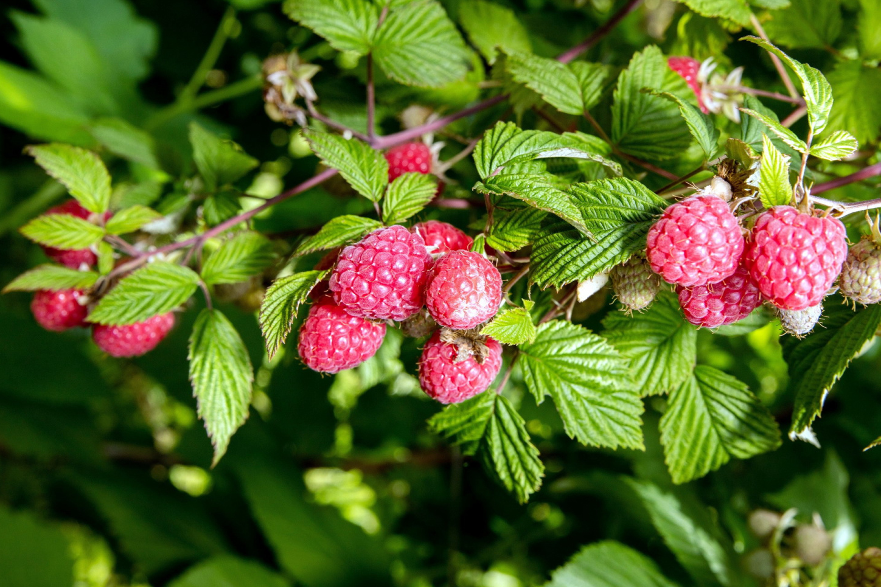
What depth would a depth sensor at the camera report for the cluster of red raspberries @ (412, 298)?
Answer: 15.6 cm
Depth estimate for the spot at pixel (484, 435), please.
Answer: 18.2 cm
Along the viewing direction, how far away is the ripe red raspberry @ (796, 257)?
Answer: 13.6 cm
Estimate the distance from the camera to the spot at pixel (547, 371).
Answer: 17.2 cm
Can you see whether the spot at pixel (455, 292) or the spot at pixel (354, 16) is farther from the camera?
Answer: The spot at pixel (354, 16)
Say how far the ripe red raspberry @ (796, 257) is from the cluster of red raspberries @ (412, 298).
Answer: 6.8 cm
Measure the straight-line distance from the spot at pixel (547, 371) to the spot at pixel (484, 435).
Answer: 2.2 cm
Measure the straight-line distance from the spot at pixel (354, 16) to the spot at pixel (455, 292).
Answer: 9.7 cm
